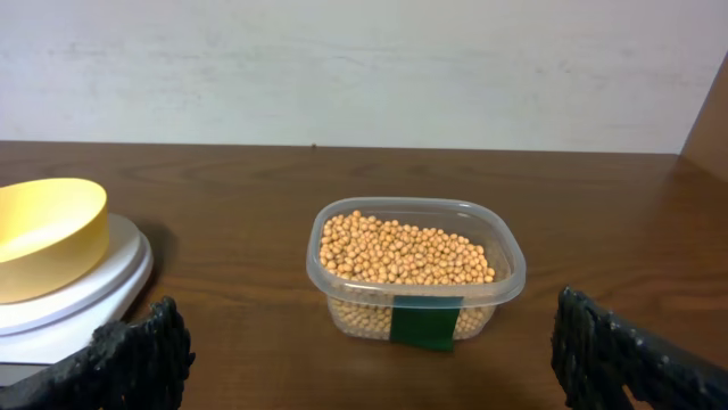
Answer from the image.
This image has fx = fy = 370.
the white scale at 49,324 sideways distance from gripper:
left 8.9 in
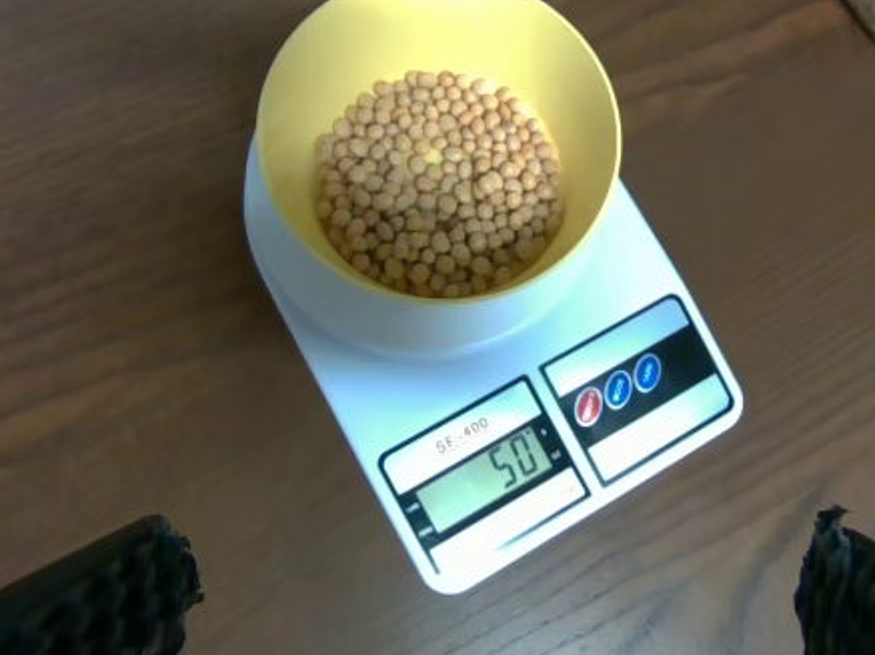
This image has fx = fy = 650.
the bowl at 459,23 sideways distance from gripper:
left 0.6 in
